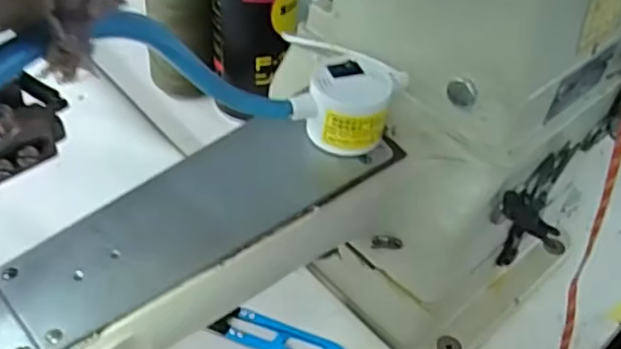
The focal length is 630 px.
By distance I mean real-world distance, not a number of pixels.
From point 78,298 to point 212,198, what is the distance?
0.065m

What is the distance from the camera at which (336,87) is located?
27.3 cm

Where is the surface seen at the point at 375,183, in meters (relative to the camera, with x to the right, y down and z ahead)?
(0.030, 0.004, 0.288)

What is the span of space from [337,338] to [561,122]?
0.568ft

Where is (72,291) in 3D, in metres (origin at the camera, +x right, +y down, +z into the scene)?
(-0.086, 0.042, 0.226)

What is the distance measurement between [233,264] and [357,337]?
149 millimetres

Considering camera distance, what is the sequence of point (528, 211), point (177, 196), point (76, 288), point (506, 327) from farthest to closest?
point (506, 327)
point (528, 211)
point (177, 196)
point (76, 288)

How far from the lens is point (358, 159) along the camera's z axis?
0.287 m

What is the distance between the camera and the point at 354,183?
276 mm

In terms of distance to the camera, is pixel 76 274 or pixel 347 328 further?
pixel 347 328

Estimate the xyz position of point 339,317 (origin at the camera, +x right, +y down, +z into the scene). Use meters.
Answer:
(0.018, 0.086, 0.379)

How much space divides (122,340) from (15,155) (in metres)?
0.075

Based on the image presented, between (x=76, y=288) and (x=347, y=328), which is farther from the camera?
(x=347, y=328)

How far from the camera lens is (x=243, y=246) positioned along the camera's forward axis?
0.822 ft

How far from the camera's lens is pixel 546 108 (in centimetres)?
29.9

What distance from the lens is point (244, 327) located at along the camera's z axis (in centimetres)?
36.7

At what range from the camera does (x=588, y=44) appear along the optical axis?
29.5cm

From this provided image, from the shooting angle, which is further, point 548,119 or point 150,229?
point 548,119

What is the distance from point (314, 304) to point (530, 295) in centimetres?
14.8

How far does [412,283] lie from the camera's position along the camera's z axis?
348 millimetres

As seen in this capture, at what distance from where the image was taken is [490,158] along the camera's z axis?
29.1 centimetres

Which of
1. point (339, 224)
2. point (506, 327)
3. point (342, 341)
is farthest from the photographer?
point (506, 327)

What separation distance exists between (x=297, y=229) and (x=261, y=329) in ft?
0.409
